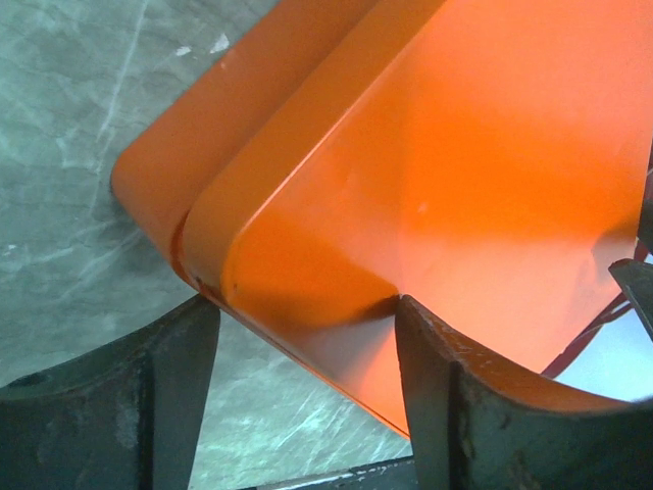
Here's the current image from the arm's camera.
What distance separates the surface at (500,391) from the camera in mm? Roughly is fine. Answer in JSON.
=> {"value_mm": 70}
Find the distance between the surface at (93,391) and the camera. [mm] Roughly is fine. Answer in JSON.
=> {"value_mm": 69}
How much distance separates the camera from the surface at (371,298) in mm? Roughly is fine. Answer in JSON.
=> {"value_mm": 131}
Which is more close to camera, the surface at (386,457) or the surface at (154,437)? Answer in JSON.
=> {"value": "surface at (154,437)"}
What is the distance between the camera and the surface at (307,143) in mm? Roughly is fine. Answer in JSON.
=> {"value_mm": 95}
